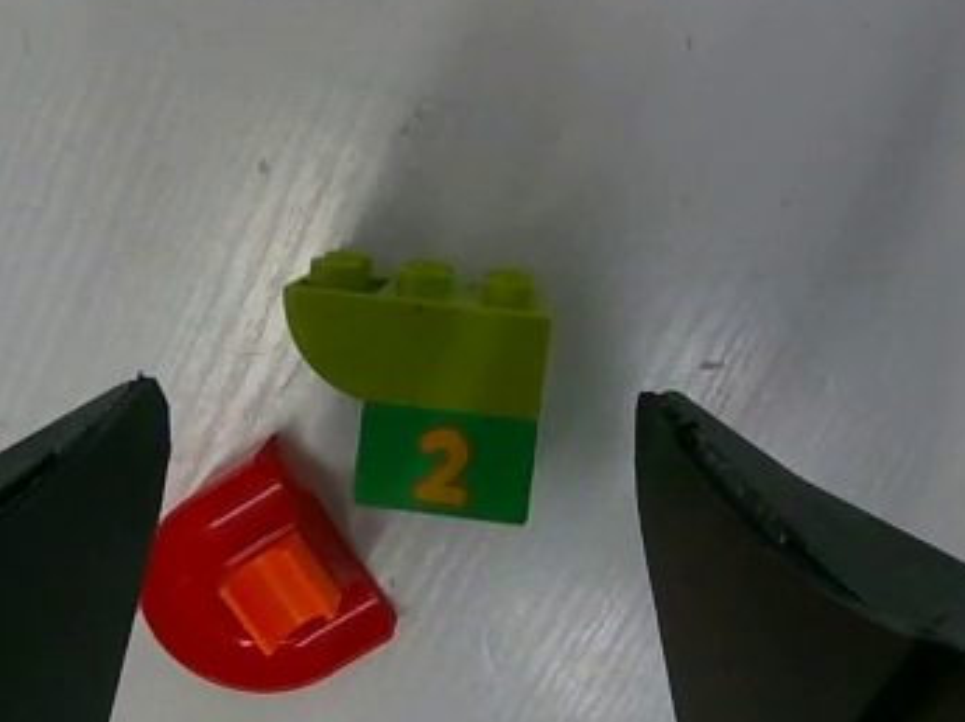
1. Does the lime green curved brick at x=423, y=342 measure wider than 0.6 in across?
Yes.
